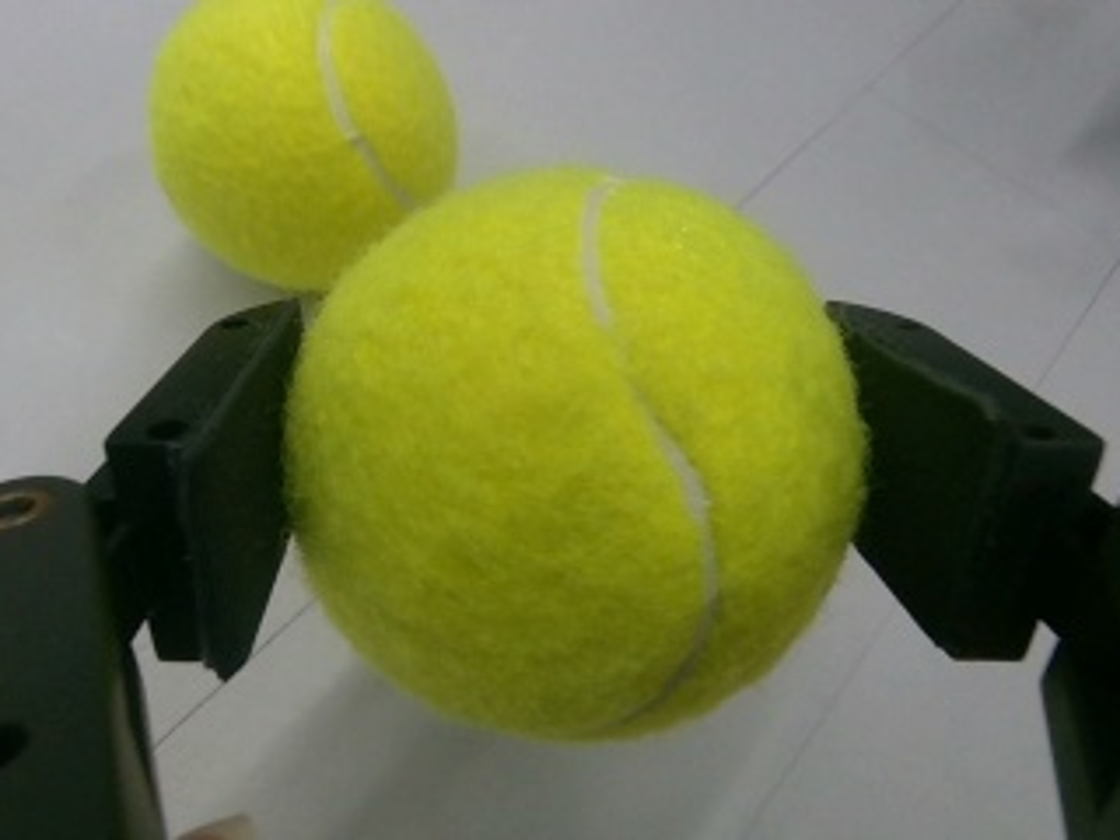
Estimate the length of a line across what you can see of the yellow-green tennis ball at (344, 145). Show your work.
Real size ≈ 6.1 cm
Opposite edges: (152, 145), (453, 145)
Apparent size = 453 − 152 = 301 px
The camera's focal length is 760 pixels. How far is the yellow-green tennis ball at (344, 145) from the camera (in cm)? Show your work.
Distance = focal length × real size ÷ apparent size = 760 × 6.1 ÷ 301 = 15.4 cm
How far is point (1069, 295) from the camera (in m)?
0.22
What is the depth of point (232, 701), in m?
0.14
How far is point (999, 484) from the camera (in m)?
0.08
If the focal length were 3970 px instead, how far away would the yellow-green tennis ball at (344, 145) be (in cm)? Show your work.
Distance = focal length × real size ÷ apparent size = 3970 × 6.1 ÷ 301 = 80.5 cm
